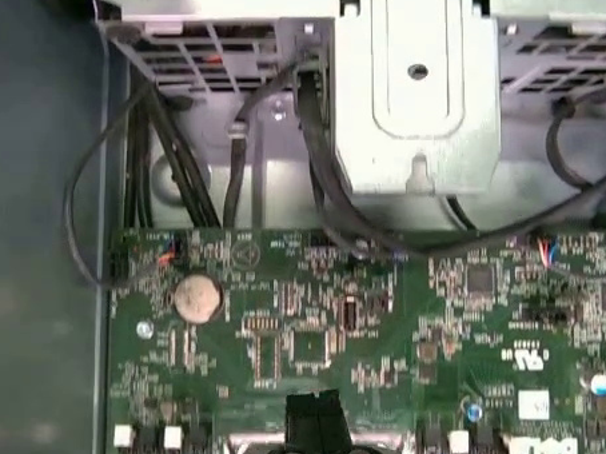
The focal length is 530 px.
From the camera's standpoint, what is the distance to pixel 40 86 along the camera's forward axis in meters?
0.172

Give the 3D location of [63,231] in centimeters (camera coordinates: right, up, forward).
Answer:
(-8.8, -0.2, 19.2)

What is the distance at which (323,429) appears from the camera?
0.437ft

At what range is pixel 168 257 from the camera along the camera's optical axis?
21.4 cm

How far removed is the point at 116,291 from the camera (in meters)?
0.233

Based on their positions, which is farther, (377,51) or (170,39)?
(170,39)

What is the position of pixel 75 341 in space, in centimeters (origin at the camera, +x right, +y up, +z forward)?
(-8.9, -4.4, 20.5)

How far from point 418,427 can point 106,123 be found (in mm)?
189

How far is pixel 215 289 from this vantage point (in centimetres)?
22.8

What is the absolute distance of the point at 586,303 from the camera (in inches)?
9.25

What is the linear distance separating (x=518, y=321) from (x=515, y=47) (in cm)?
11.7

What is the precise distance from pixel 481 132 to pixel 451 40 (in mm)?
28

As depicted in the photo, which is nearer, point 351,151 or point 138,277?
point 351,151

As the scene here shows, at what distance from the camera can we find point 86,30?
20.7 centimetres

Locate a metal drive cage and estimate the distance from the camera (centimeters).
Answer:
[414,48], 15.4 centimeters

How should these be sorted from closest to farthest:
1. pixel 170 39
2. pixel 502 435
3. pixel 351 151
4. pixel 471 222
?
pixel 351 151, pixel 170 39, pixel 502 435, pixel 471 222

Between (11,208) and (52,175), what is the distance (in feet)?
0.095

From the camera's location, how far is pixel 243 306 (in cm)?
23.4
